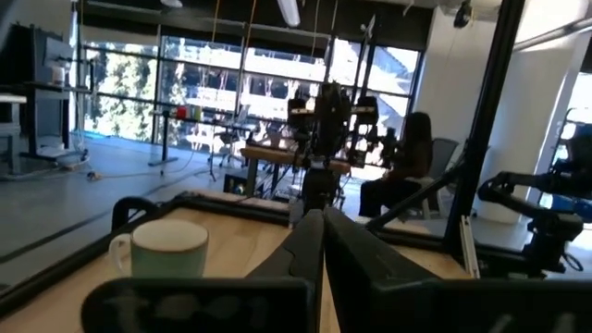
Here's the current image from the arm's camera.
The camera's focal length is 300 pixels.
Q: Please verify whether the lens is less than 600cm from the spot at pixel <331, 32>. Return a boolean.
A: true
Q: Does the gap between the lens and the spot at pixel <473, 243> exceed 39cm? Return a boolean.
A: true
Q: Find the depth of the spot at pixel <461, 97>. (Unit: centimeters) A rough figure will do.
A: 422cm
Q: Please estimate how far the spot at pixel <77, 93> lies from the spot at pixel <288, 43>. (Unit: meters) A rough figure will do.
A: 3.15m
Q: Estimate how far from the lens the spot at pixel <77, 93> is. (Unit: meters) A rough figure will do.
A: 4.25m
